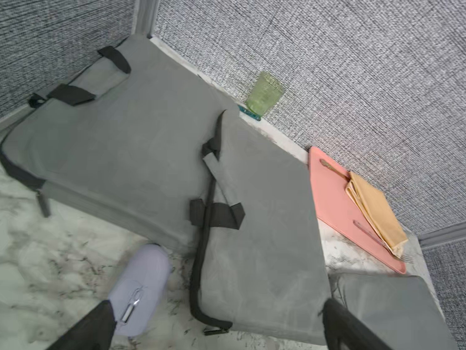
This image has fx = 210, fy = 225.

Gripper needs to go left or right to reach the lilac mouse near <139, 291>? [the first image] left
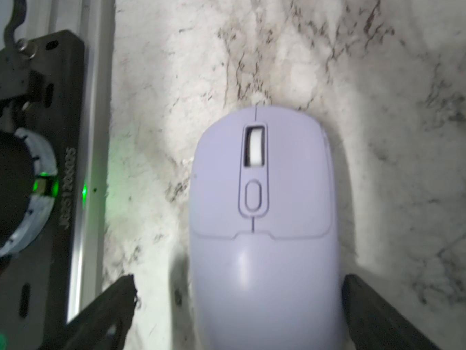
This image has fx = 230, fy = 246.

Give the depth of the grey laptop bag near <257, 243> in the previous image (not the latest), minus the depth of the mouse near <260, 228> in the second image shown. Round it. 10 in
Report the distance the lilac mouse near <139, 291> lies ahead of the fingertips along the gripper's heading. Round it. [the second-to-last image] roughly 4 in
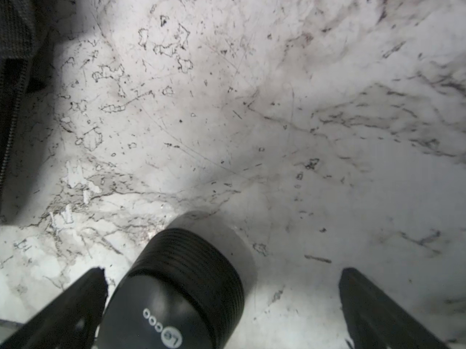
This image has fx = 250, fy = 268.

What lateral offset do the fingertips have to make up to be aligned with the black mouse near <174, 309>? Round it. left by 1 in
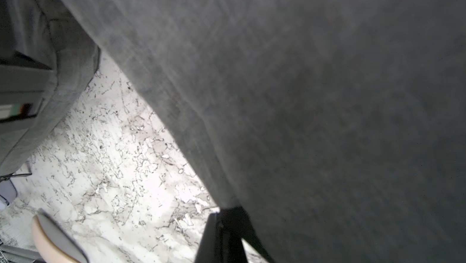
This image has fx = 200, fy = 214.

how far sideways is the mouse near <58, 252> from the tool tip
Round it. left by 9 in
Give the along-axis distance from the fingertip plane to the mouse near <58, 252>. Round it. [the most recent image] roughly 4 in
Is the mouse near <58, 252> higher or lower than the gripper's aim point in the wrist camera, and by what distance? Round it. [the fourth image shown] down by 7 in
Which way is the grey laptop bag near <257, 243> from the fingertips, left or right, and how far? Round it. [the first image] right by 3 in
